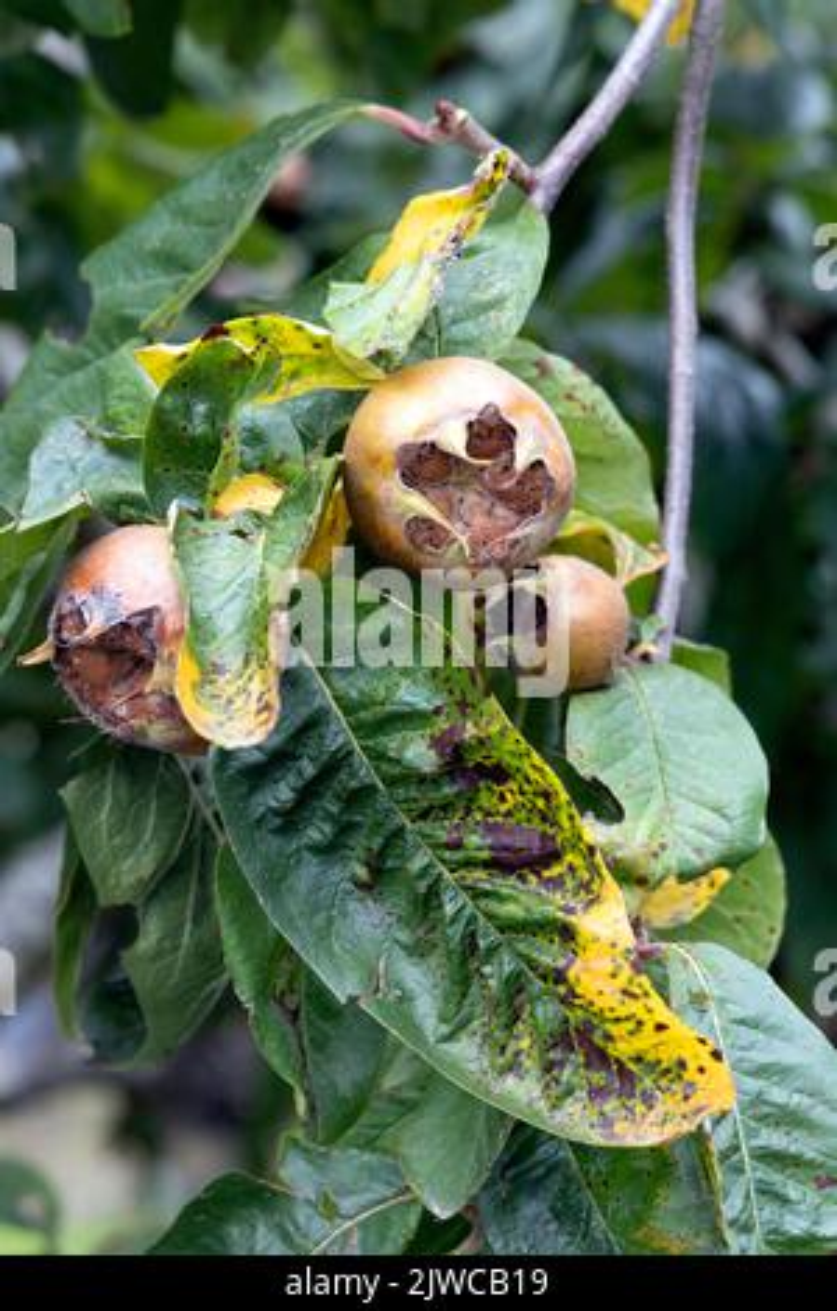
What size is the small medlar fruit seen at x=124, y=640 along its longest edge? around 39 millimeters
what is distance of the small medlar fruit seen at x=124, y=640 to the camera around 582 millimeters
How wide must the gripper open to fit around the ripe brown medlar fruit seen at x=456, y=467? around 42 millimeters
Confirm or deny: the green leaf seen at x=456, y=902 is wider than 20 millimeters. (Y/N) Y
